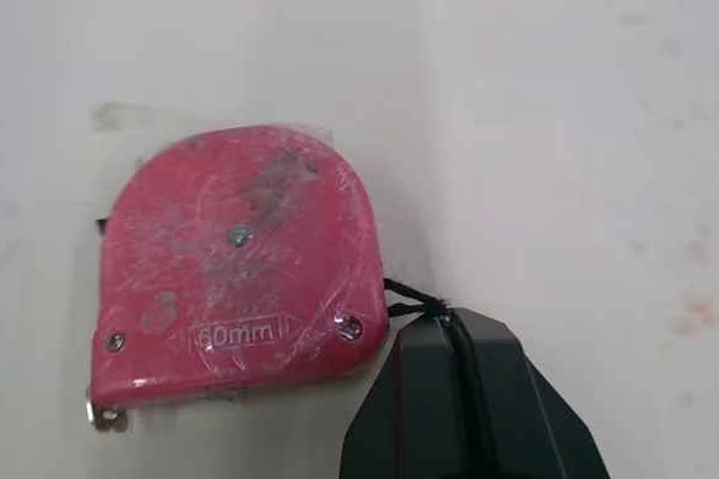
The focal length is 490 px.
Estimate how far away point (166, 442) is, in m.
0.094
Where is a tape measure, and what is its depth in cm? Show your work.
Pixel: (234, 261)
Opposite edges: (100, 287), (376, 236)
Apparent size = √((376 − 100)² + (287 − 236)²) = 281 px
Real size ≈ 5.2 cm
Distance from the camera = focal length × real size / apparent size = 490 × 5.2 / 281 = 9.1 cm
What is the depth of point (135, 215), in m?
0.094
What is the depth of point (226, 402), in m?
0.096
